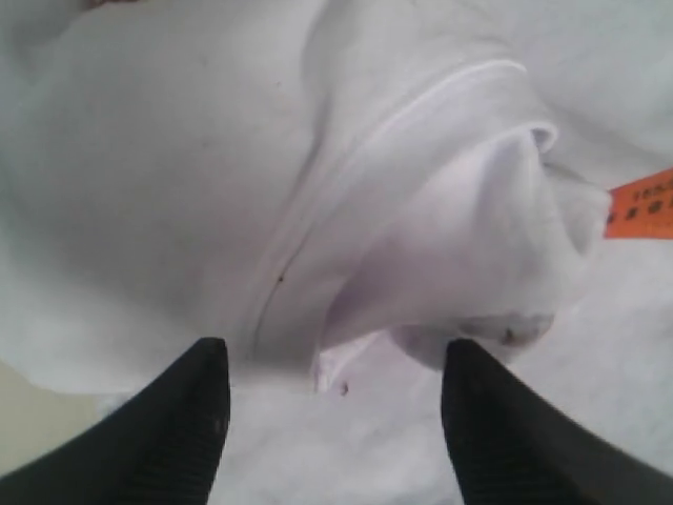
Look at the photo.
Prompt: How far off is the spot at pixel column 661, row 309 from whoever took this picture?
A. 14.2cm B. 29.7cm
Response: A. 14.2cm

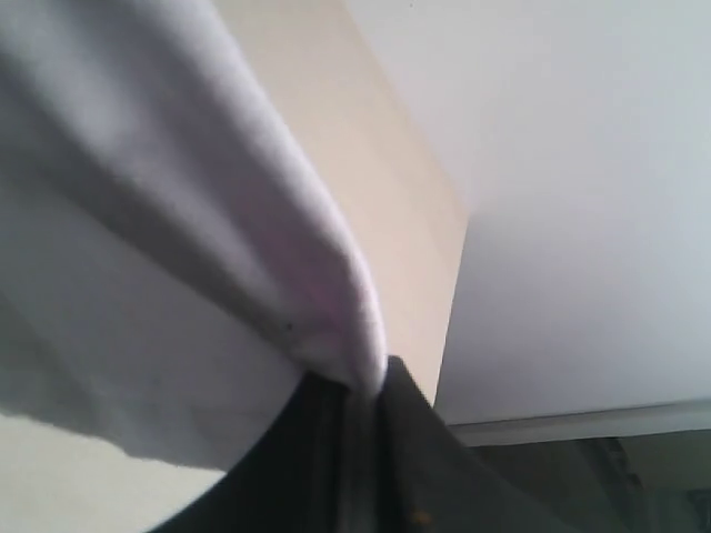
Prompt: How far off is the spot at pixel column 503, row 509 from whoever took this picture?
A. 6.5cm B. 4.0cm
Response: A. 6.5cm

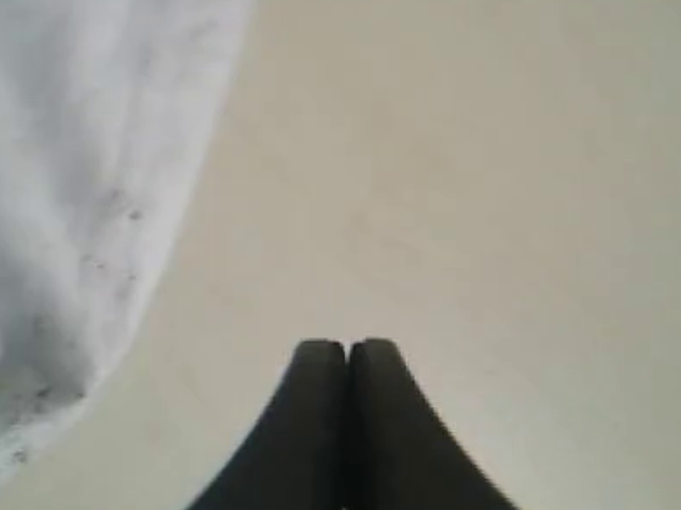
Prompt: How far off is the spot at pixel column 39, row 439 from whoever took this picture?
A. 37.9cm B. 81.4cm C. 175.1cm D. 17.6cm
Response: D. 17.6cm

